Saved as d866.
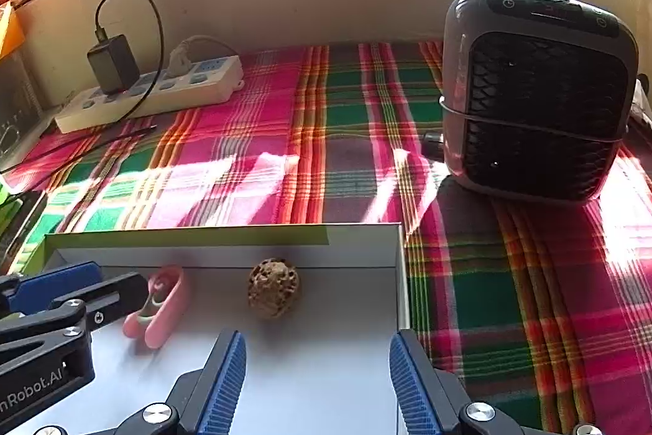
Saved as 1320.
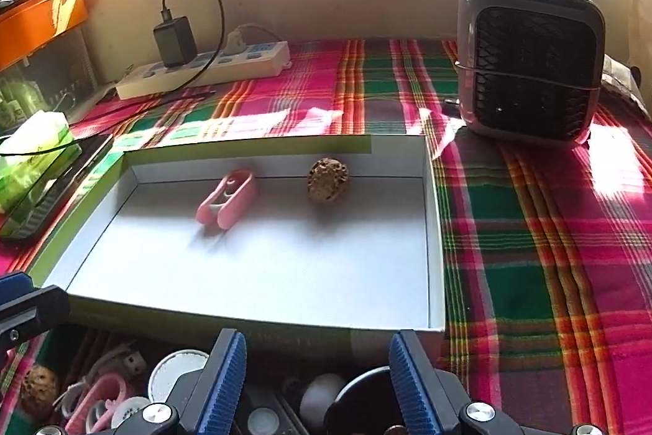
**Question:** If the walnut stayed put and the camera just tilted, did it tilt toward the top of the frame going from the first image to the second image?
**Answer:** No.

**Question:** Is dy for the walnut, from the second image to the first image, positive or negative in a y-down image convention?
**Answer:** Positive.

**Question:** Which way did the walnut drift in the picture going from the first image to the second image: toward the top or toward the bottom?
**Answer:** Toward the top.

